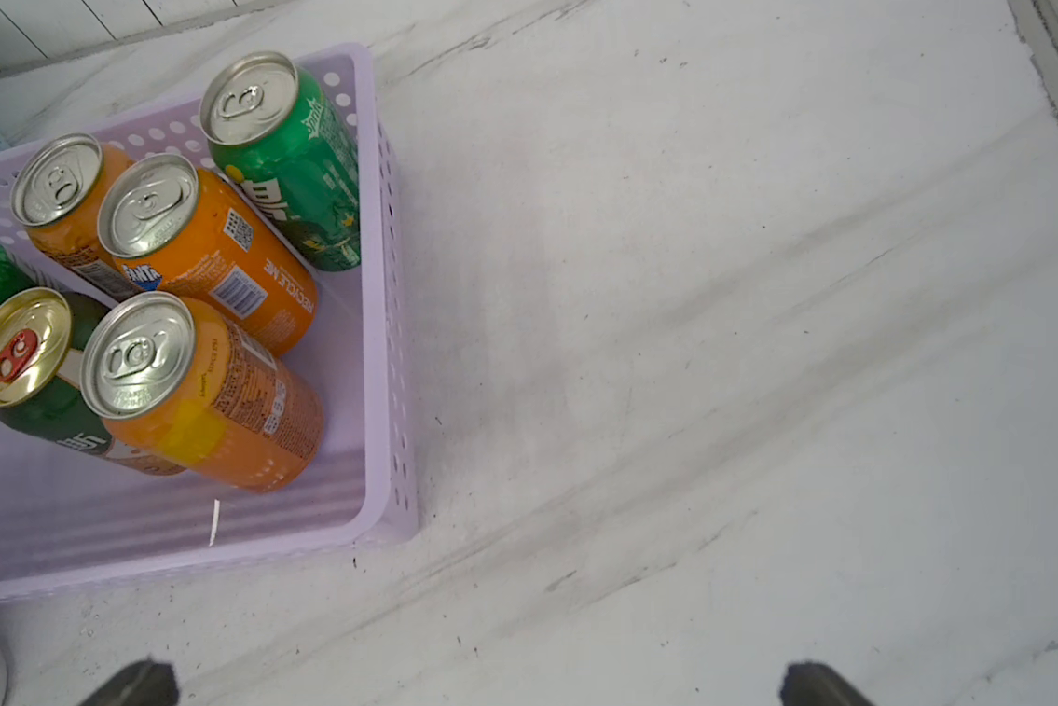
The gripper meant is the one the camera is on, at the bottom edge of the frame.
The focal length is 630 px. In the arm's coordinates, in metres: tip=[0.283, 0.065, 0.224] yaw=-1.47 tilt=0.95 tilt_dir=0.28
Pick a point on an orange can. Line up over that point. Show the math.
Orange can: pixel (187, 240)
Where the gripper would land: (592, 685)
Error right in the picture ≈ -0.164 m
Error up in the picture ≈ 0.168 m
Picture right, in the arm's axes = (cos(yaw), sin(yaw)) = (cos(-1.47), sin(-1.47)) = (0.101, -0.995)
Picture up, in the arm's axes = (-sin(yaw), cos(yaw)) = (0.995, 0.101)
Move = error right × picture right + error up × picture up = -0.164 × (0.101, -0.995) + 0.168 × (0.995, 0.101) = (0.151, 0.180) m
Target = tip + move = (0.283, 0.065) + (0.151, 0.180) = (0.434, 0.245) m
Distance to move = √(0.151² + 0.180²) = 0.235 m
Lined up to begin with (within 0.02 m)? 0.235 ≥ 0.02, so no
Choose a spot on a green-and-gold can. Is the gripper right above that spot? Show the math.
Green-and-gold can: pixel (281, 139)
Where the gripper would land: (592, 685)
Error right in the picture ≈ -0.124 m
Error up in the picture ≈ 0.216 m
Picture right, in the arm's axes = (cos(yaw), sin(yaw)) = (cos(-1.47), sin(-1.47)) = (0.101, -0.995)
Picture up, in the arm's axes = (-sin(yaw), cos(yaw)) = (0.995, 0.101)
Move = error right × picture right + error up × picture up = -0.124 × (0.101, -0.995) + 0.216 × (0.995, 0.101) = (0.202, 0.145) m
Target = tip + move = (0.283, 0.065) + (0.202, 0.145) = (0.485, 0.210) m
Distance to move = √(0.202² + 0.145²) = 0.249 m
Lined up (within 0.02 m)? 0.249 ≥ 0.02, so no
